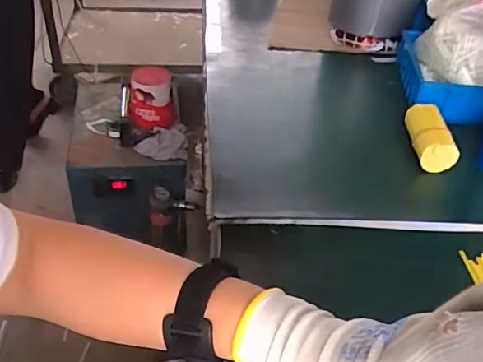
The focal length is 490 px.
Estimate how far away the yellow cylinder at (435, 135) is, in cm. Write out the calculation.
Edge pixels: (416, 104), (445, 171)
Real span ~ 10.2 cm
Apparent span = sqrt((445 - 416)**2 + (171 - 104)**2) = 73 px
Distance = focal length * real span / apparent span = 490 * 10.2 / 73 = 68.5 cm
